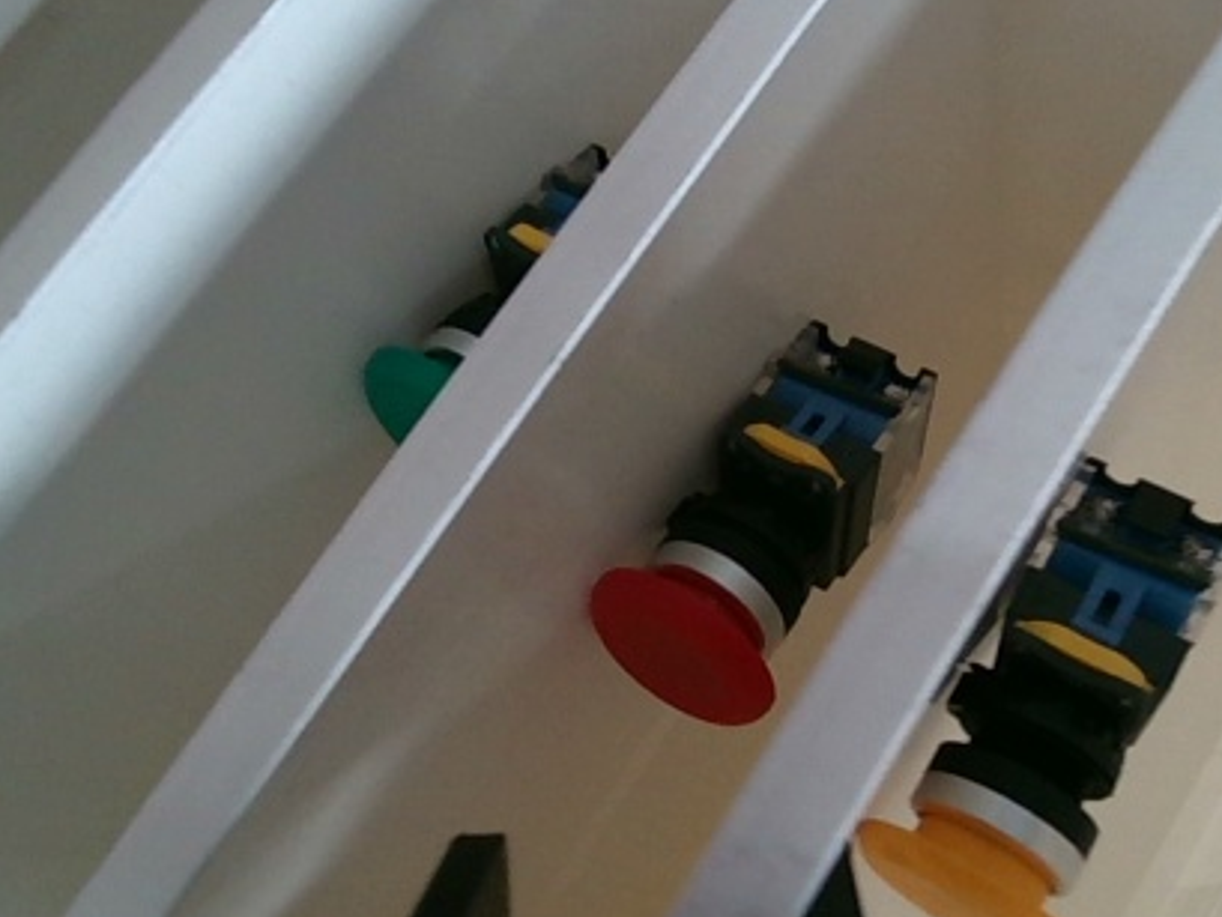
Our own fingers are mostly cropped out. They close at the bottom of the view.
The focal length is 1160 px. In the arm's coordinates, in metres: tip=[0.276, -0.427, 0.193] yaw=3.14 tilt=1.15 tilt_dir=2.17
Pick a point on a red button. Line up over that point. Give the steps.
Red button: at (682, 640)
Spot straight below the gripper: (432, 726)
Gap right in the picture ~ 0.043 m
Gap up in the picture ~ -0.022 m, after correcting for the viewing angle (in raw pixels, the point is above the landing spot)
Picture right, in the arm's axes = (cos(yaw), sin(yaw)) = (cos(3.14), sin(3.14)) = (-1.000, 0.002)
Picture up, in the arm's axes = (-sin(yaw), cos(yaw)) = (-0.002, -1.000)
Move = gap right * picture right + gap up * picture up = 0.043 * (-1.000, 0.002) + (-0.022) * (-0.002, -1.000) = (-0.043, 0.022) m
New position = tip + move = (0.276, -0.427) + (-0.043, 0.022) = (0.233, -0.405) m
Distance to move = sqrt((-0.043)**2 + 0.022**2) = 0.048 m
Lined up already (within 0.02 m)? 0.048 >= 0.02, so no
